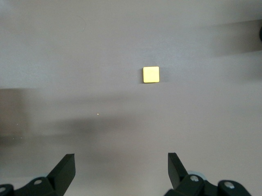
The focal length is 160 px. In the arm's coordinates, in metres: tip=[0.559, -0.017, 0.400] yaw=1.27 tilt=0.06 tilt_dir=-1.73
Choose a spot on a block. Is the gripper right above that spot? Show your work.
Block: pixel (151, 74)
Spot straight below the gripper: (134, 101)
Offset right in the image ≈ 0.054 m
Offset up in the image ≈ 0.092 m
Image right, in the arm's axes = (cos(yaw), sin(yaw)) = (cos(1.27), sin(1.27)) = (0.296, 0.955)
Image up, in the arm's axes = (-sin(yaw), cos(yaw)) = (-0.955, 0.296)
Move = offset right · image right + offset up · image up = 0.054 · (0.296, 0.955) + 0.092 · (-0.955, 0.296) = (-0.072, 0.079) m
Goal = tip + move = (0.559, -0.017) + (-0.072, 0.079) = (0.487, 0.062) m
Length of the move = √((-0.072)² + 0.079²) = 0.107 m
Lined up (within 0.02 m)? 0.107 ≥ 0.02, so no
